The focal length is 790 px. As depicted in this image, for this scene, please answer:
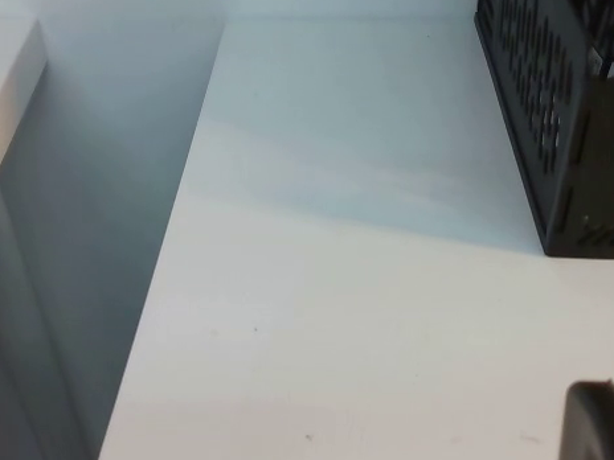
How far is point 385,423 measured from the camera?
0.979 ft

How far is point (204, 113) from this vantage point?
479 millimetres

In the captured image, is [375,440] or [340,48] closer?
[375,440]

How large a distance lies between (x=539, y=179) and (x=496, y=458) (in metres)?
0.152

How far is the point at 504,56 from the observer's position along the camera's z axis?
18.29 inches

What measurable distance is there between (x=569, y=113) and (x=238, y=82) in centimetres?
23.7

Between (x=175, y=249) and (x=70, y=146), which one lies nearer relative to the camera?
(x=175, y=249)

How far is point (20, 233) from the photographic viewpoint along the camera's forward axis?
691 millimetres

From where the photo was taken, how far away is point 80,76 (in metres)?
0.603

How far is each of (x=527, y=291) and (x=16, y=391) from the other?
559 millimetres

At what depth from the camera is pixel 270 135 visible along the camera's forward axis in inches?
18.00

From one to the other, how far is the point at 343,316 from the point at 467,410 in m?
0.068

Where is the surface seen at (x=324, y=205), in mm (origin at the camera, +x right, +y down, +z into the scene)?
(9, -13, 405)

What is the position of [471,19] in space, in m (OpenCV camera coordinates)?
(0.118, -0.152, 0.569)

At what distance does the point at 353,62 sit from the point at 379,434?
29.6 cm

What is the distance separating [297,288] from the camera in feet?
1.171

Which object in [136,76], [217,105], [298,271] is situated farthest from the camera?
[136,76]

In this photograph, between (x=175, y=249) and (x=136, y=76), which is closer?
(x=175, y=249)

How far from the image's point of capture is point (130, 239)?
70.0 cm

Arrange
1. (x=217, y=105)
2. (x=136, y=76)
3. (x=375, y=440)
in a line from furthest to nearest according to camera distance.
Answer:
(x=136, y=76), (x=217, y=105), (x=375, y=440)

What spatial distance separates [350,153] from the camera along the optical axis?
44.1cm

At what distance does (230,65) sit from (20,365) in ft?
1.253

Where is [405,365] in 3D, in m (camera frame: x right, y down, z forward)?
(0.040, 0.055, 0.321)
